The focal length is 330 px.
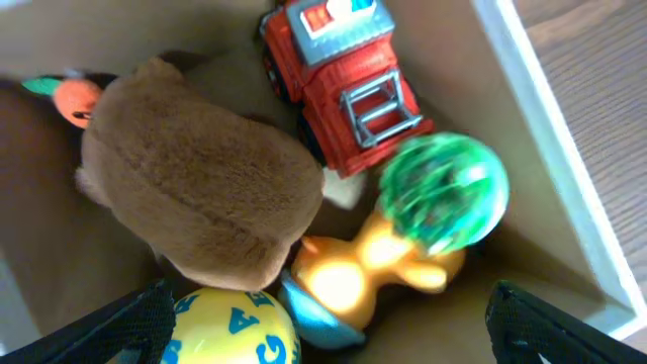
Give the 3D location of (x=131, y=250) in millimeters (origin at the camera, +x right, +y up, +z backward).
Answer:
(-105, -36, -176)

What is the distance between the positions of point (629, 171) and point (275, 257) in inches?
9.72

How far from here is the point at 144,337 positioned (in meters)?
0.082

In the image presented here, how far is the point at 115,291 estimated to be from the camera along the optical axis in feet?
0.487

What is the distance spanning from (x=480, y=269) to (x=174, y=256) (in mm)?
155

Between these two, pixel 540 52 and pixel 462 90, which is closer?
pixel 462 90

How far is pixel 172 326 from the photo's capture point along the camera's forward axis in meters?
0.097

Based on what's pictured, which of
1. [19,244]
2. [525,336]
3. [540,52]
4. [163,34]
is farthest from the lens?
[540,52]

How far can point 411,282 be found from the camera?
161 mm

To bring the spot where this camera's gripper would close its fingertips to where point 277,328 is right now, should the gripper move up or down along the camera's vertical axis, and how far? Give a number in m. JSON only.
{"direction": "down", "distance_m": 0.026}

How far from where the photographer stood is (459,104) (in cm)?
14.9

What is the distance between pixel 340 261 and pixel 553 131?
0.327ft

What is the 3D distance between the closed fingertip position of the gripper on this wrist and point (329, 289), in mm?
59

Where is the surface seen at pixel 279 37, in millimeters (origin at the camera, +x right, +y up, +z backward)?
(-21, 66, -148)

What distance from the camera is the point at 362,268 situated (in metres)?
0.159

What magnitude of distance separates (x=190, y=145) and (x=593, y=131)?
25.2 cm

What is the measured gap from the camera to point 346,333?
15.3cm

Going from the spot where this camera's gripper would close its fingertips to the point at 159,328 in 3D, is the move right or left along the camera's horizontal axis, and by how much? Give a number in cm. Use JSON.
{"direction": "left", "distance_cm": 4.5}

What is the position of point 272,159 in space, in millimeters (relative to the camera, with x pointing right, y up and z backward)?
(-21, 9, -126)

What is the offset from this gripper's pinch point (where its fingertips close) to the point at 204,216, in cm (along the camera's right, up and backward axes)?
(-4.2, 2.2, -2.1)

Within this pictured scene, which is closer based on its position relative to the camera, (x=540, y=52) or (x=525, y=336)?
(x=525, y=336)

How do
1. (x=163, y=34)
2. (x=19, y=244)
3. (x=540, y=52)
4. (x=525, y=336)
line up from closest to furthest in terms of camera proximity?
1. (x=525, y=336)
2. (x=19, y=244)
3. (x=163, y=34)
4. (x=540, y=52)

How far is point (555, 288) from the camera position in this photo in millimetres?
138

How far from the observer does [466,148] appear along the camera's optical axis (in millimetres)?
129

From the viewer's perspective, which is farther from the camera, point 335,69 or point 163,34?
point 163,34

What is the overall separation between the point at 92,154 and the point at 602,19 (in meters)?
0.308

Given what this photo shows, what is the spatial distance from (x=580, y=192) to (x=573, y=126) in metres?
0.143
